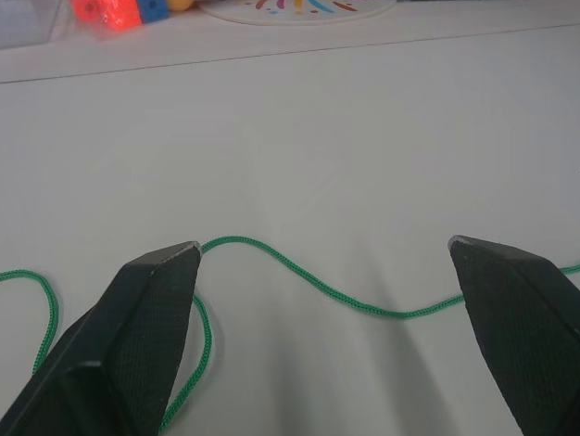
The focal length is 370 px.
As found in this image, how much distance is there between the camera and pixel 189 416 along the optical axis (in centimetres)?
12.7

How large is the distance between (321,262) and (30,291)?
12.8 cm

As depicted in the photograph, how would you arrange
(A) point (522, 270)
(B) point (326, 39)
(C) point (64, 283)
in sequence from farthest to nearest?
1. (B) point (326, 39)
2. (C) point (64, 283)
3. (A) point (522, 270)

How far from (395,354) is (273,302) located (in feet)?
0.177

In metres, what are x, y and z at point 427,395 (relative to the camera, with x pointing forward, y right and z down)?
(0.132, 0.050, 0.065)

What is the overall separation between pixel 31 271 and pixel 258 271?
0.337ft

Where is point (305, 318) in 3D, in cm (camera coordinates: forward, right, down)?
(15.4, 0.6, 4.2)

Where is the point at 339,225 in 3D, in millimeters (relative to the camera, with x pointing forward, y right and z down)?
(184, 25, 4)

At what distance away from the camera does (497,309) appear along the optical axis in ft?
0.257

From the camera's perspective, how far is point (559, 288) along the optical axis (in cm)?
6.5

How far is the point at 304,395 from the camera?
0.439 feet

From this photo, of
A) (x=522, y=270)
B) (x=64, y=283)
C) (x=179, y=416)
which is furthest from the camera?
(x=64, y=283)

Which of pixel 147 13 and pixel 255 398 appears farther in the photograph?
pixel 147 13

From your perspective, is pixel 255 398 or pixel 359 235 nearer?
pixel 255 398

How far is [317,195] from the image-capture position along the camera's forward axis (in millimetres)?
197

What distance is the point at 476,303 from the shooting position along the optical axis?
0.287 feet

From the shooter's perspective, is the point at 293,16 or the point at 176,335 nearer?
the point at 176,335

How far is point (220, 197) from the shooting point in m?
0.195

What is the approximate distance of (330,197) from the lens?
0.643ft

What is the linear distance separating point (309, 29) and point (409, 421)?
36.5 centimetres

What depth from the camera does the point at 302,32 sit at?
14.51 inches

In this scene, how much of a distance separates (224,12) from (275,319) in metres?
0.356

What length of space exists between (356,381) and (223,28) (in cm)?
36.4
